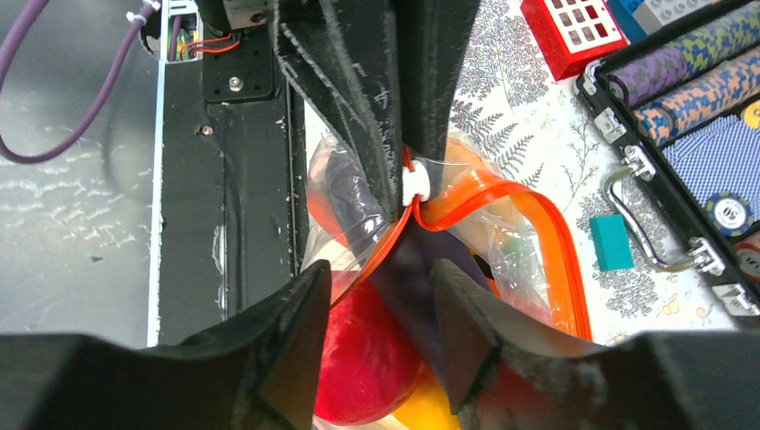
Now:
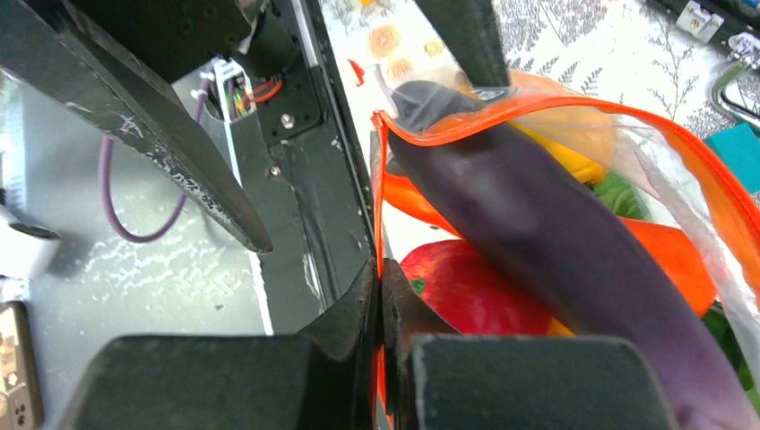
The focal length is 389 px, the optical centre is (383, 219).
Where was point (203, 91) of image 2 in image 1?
[142, 18]
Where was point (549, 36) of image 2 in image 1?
[499, 93]
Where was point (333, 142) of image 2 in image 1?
[278, 122]
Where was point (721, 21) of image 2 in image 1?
[624, 131]
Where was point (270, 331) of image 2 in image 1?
[155, 300]
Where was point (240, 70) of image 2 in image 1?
[193, 11]
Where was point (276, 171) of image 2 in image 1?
[208, 131]
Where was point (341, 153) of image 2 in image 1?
[283, 134]
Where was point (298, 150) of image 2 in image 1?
[238, 118]
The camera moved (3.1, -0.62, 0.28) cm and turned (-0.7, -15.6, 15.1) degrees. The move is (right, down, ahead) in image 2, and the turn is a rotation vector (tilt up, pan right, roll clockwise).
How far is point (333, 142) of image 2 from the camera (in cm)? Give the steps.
Same point in image 1: (278, 122)
Lens distortion: small
With the camera's turn undone = (278, 122) rotated by (0.7, 15.6, -15.1) degrees = (364, 137)
Shift in x = 364 - 333 = 31 px
Pixels from centre = 364 - 383 = -19 px
Depth = (focal length * move right - pixels from centre * move ahead) / shift = (389 * 3.1 - (-19) * 0.28) / 31 = (1205.9 - (-5.32)) / 31 = 1211.22 / 31 = 39.1 cm
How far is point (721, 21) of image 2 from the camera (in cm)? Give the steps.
Same point in image 1: (624, 131)
Lens distortion: small
With the camera's turn undone = (624, 131) rotated by (0.7, 15.6, -15.1) degrees = (761, 13)
Shift in x = 761 - 721 = 40 px
Pixels from centre = 761 - 383 = 378 px
Depth = (focal length * move right - pixels from centre * move ahead) / shift = (389 * 3.1 - 378 * 0.28) / 40 = (1205.9 - 105.84) / 40 = 1100.06 / 40 = 27.5 cm
